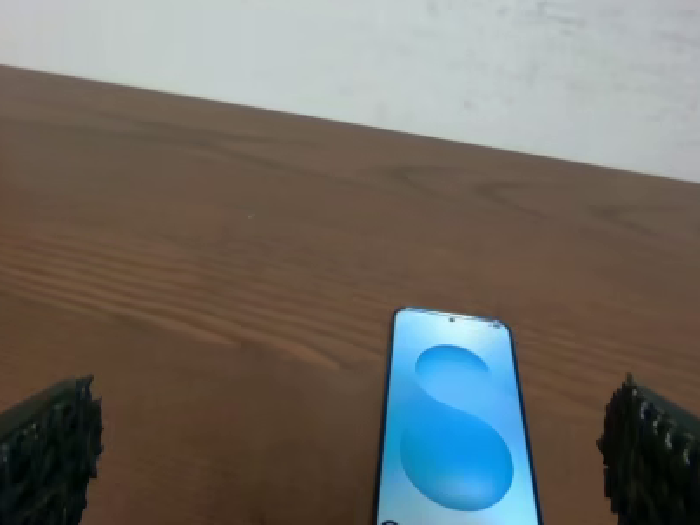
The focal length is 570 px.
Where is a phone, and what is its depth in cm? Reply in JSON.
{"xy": [454, 475], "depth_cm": 26.4}
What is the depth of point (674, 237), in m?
0.490
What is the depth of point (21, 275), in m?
0.360
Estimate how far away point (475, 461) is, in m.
0.272
